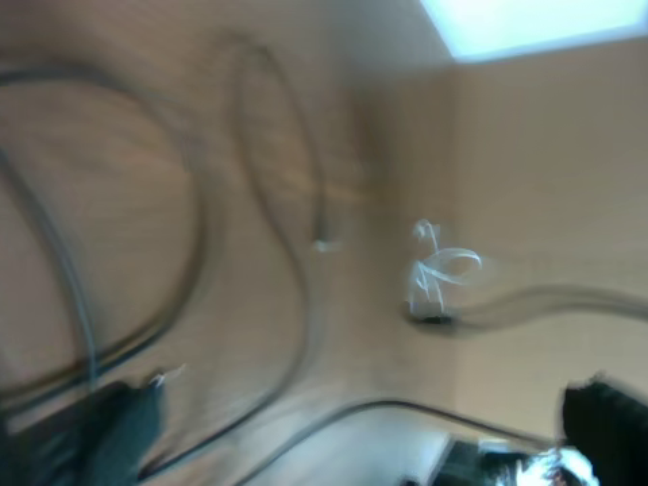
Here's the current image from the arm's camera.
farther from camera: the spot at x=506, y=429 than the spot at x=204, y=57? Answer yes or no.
yes
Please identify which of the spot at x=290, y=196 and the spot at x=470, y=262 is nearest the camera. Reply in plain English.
The spot at x=290, y=196, it seems.
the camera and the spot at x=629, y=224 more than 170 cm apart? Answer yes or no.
no
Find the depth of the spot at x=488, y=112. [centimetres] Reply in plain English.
Roughly 89.6 cm from the viewpoint.
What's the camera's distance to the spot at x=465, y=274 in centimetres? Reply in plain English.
Around 92.4 cm.
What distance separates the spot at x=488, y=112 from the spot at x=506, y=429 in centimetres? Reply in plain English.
66.5 cm
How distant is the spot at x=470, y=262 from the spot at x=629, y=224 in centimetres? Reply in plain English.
Around 30.4 cm, point to point.
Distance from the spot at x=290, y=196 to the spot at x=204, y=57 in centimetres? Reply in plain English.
I get 11.7 cm.
